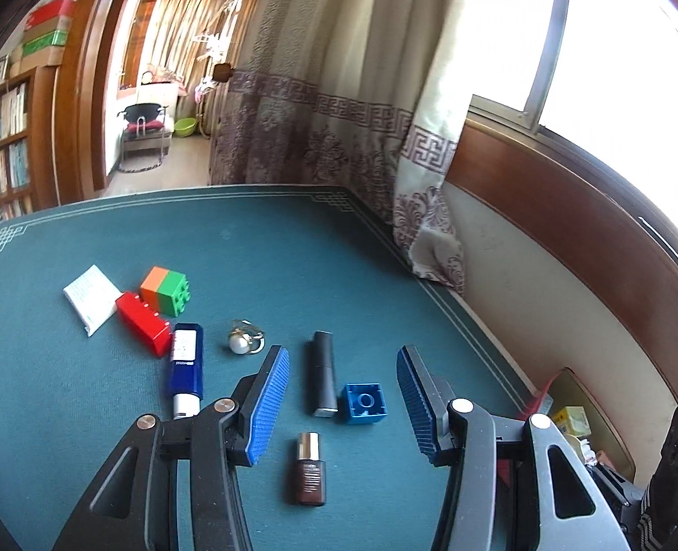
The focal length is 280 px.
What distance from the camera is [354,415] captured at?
7.83 inches

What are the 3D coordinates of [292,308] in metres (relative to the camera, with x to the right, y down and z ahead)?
(-0.050, 0.035, 0.295)

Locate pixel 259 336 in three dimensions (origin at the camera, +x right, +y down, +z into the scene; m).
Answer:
(-0.073, 0.056, 0.242)

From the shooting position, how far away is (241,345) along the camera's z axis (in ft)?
0.733

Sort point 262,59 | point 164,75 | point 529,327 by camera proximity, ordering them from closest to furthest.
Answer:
point 529,327
point 262,59
point 164,75

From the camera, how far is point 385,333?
30.6 centimetres

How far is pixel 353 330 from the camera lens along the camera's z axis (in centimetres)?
29.6

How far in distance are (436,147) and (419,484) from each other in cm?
37.5

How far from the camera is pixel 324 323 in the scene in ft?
0.957

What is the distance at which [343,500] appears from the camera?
0.158 metres

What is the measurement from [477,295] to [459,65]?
0.351 metres

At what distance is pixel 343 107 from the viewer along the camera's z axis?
0.495 m

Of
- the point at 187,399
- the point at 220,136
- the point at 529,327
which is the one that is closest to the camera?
the point at 187,399

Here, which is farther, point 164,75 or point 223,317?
point 164,75

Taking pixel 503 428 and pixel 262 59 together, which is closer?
pixel 503 428

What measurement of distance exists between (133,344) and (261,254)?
7.70 inches

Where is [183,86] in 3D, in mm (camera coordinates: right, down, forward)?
(-2472, -3013, 3094)

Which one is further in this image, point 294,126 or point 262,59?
point 294,126

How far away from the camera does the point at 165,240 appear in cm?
31.1

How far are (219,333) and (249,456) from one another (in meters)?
0.202

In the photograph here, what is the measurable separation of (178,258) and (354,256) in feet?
0.796

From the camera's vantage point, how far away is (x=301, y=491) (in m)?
0.145
